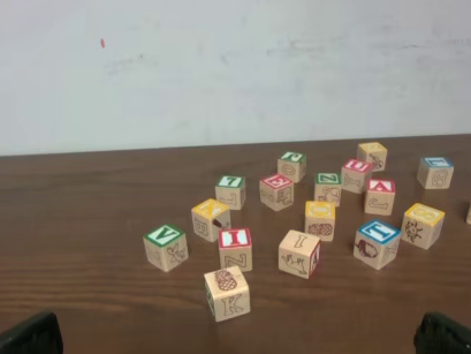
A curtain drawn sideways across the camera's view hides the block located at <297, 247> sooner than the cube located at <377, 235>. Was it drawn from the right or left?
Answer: left
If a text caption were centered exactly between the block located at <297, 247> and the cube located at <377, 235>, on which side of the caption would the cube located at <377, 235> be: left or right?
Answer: right
